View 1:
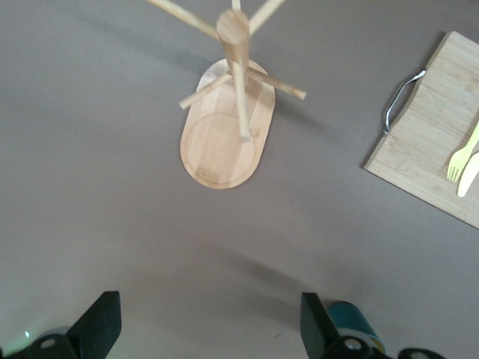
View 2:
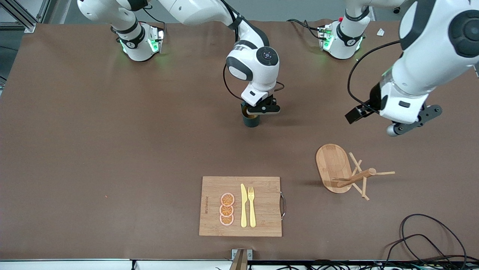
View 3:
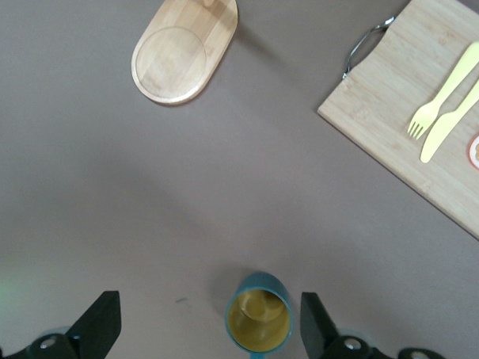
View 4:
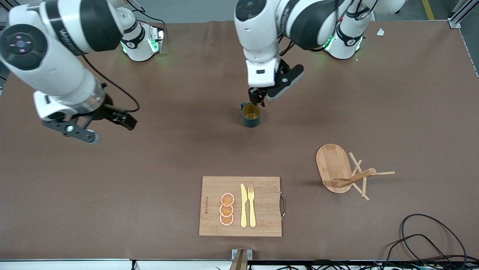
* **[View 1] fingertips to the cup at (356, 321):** 22.5 cm right / 18.7 cm down / 34.2 cm forward.
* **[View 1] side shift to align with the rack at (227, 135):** 0.6 cm right.
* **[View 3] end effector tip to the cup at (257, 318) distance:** 30.4 cm.
